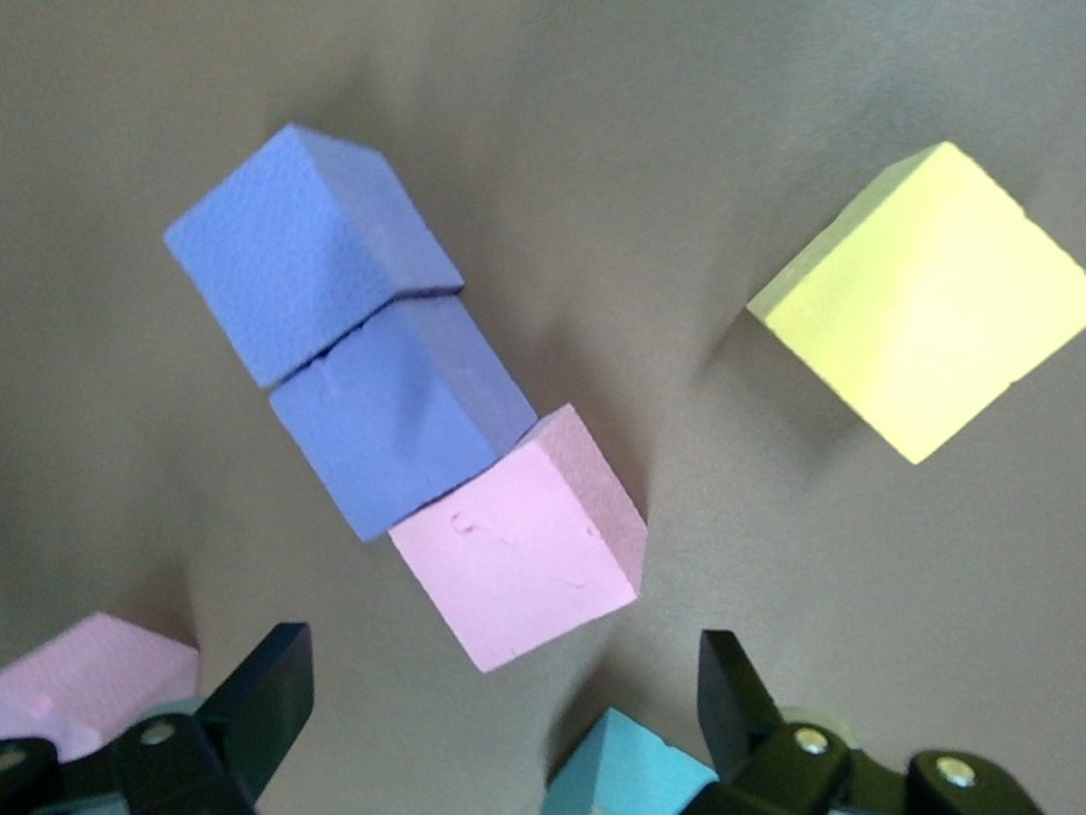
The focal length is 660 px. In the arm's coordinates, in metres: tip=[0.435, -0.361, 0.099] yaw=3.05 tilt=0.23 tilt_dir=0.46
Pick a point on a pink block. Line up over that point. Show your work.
Pink block: pixel (526, 552)
Where the gripper would land: (546, 576)
Gap right in the image ~ -0.007 m
Gap up in the image ~ 0.008 m
Image right, in the arm's axes = (cos(yaw), sin(yaw)) = (cos(3.05), sin(3.05)) = (-0.996, 0.091)
Image up, in the arm's axes = (-sin(yaw), cos(yaw)) = (-0.091, -0.996)
Move = gap right * image right + gap up * image up = -0.007 * (-0.996, 0.091) + 0.008 * (-0.091, -0.996) = (0.006, -0.009) m
Goal = tip + move = (0.435, -0.361) + (0.006, -0.009) = (0.441, -0.370) m
Length of the move = sqrt(0.006**2 + (-0.009)**2) = 0.011 m
Lined up to begin with (within 0.02 m)? 0.011 < 0.02, so yes
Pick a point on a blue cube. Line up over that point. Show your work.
Blue cube: pixel (311, 236)
Where the gripper would land: (546, 576)
Gap right in the image ~ -0.071 m
Gap up in the image ~ 0.108 m
Image right, in the arm's axes = (cos(yaw), sin(yaw)) = (cos(3.05), sin(3.05)) = (-0.996, 0.091)
Image up, in the arm's axes = (-sin(yaw), cos(yaw)) = (-0.091, -0.996)
Move = gap right * image right + gap up * image up = -0.071 * (-0.996, 0.091) + 0.108 * (-0.091, -0.996) = (0.061, -0.114) m
Goal = tip + move = (0.435, -0.361) + (0.061, -0.114) = (0.496, -0.475) m
Length of the move = sqrt(0.061**2 + (-0.114)**2) = 0.129 m
Lined up to begin with (within 0.02 m)? 0.129 >= 0.02, so no
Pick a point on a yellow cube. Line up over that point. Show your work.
Yellow cube: pixel (934, 296)
Where the gripper would land: (546, 576)
Gap right in the image ~ 0.104 m
Gap up in the image ~ 0.088 m
Image right, in the arm's axes = (cos(yaw), sin(yaw)) = (cos(3.05), sin(3.05)) = (-0.996, 0.091)
Image up, in the arm's axes = (-sin(yaw), cos(yaw)) = (-0.091, -0.996)
Move = gap right * image right + gap up * image up = 0.104 * (-0.996, 0.091) + 0.088 * (-0.091, -0.996) = (-0.112, -0.078) m
Goal = tip + move = (0.435, -0.361) + (-0.112, -0.078) = (0.323, -0.439) m
Length of the move = sqrt((-0.112)**2 + (-0.078)**2) = 0.136 m
Lined up to begin with (within 0.02 m)? 0.136 >= 0.02, so no
